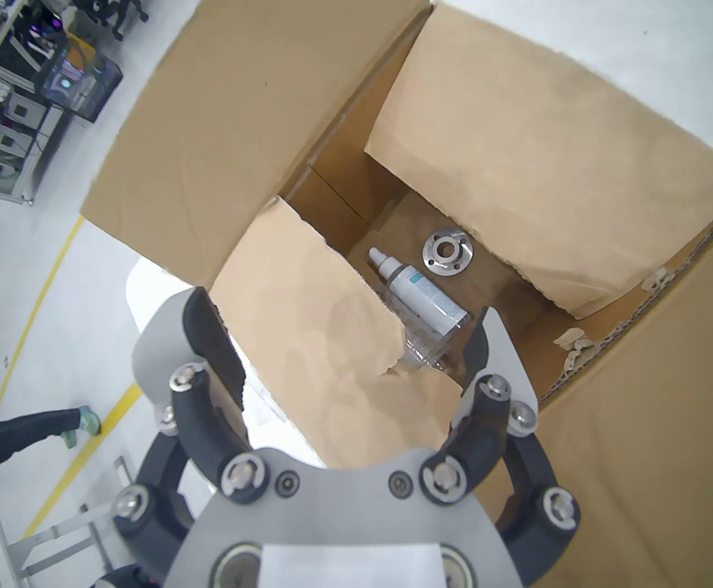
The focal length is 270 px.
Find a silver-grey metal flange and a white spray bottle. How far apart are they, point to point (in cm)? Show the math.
Silver-grey metal flange: at (446, 251), depth ~ 32.1 cm
White spray bottle: at (414, 286), depth ~ 29.9 cm
Offset in the image plane ~ 6.2 cm
Depth offset = 32.1 - 29.9 = 2.2 cm
Distance = sqrt(offset in the image plane**2 + depth offset**2) = sqrt(6.2**2 + 2.2**2) = 6.6 cm
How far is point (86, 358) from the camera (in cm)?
172.0
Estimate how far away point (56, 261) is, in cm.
202.1
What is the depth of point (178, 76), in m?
0.185
